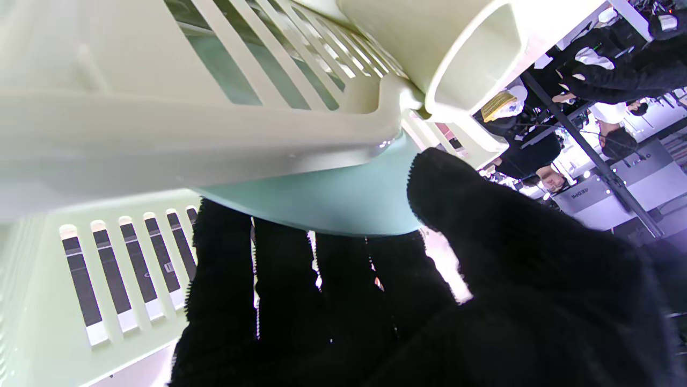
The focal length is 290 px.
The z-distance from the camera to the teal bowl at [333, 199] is 103mm.
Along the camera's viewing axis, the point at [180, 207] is 336mm out.
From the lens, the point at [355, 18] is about 192mm away.
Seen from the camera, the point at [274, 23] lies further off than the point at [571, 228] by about 79mm.
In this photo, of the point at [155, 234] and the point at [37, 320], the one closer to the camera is the point at [37, 320].
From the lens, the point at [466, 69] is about 226mm away.
